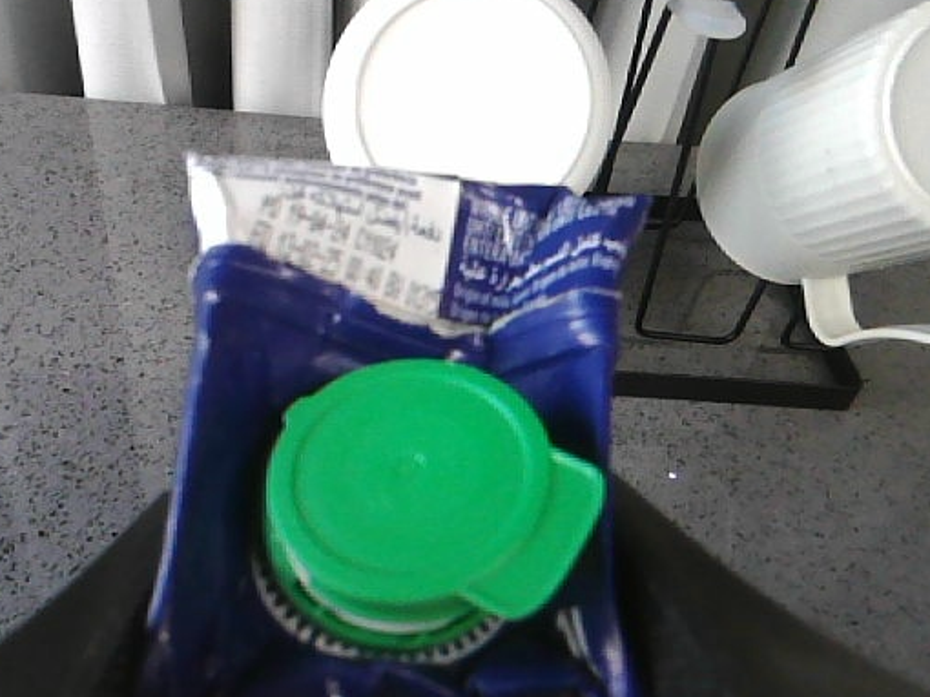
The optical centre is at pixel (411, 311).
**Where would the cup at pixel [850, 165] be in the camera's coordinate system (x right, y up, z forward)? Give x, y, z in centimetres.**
(13.2, 4.4, 27.0)

